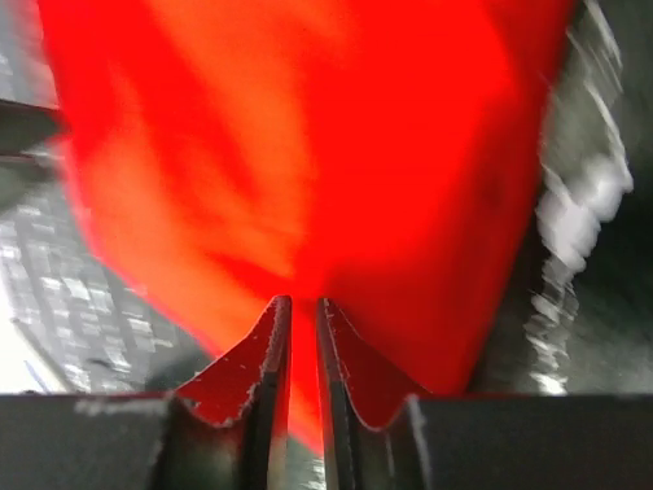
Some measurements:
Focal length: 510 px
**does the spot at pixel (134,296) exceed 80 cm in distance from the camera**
no

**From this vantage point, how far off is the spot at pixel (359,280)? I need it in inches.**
6.1 in

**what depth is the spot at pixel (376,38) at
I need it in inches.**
5.2 in

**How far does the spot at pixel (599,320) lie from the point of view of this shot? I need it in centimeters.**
12.9 cm

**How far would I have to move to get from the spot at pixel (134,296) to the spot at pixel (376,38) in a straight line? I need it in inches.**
11.1 in

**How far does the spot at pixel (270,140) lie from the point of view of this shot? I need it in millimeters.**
168 mm

